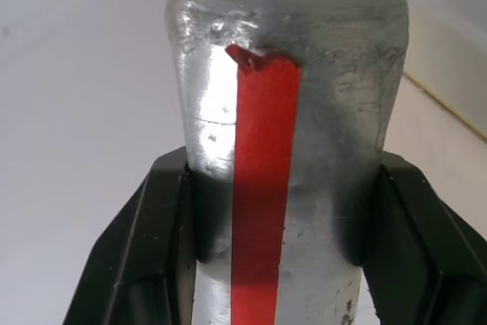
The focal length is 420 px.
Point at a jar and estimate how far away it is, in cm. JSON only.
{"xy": [288, 12], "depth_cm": 6.0}
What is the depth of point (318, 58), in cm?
6.3
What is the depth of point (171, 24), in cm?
7.1
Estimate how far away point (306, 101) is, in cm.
6.5
